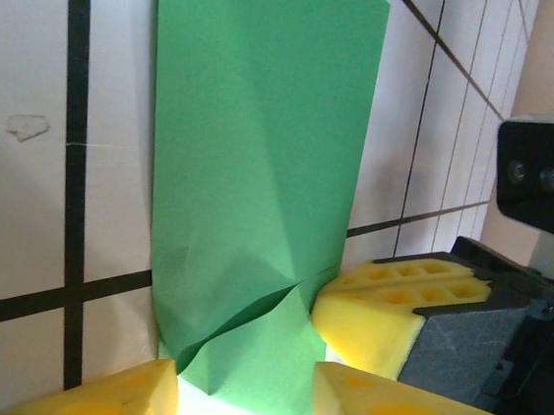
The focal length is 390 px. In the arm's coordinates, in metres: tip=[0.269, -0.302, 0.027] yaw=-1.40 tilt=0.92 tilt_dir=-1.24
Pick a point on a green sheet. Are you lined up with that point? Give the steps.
Green sheet: at (266, 81)
Going straight down, the gripper lands at: (193, 354)
Offset right in the image ≈ 0.030 m
Offset up in the image ≈ 0.069 m
Image right, in the arm's axes = (cos(yaw), sin(yaw)) = (cos(-1.40), sin(-1.40)) = (0.170, -0.985)
Image up, in the arm's axes = (-sin(yaw), cos(yaw)) = (0.985, 0.170)
Move = offset right * image right + offset up * image up = 0.030 * (0.170, -0.985) + 0.069 * (0.985, 0.170) = (0.073, -0.018) m
New position = tip + move = (0.269, -0.302) + (0.073, -0.018) = (0.342, -0.320) m
Length of the move = sqrt(0.073^2 + (-0.018)^2) = 0.075 m
Lined up (within 0.02 m)? 0.075 >= 0.02, so no
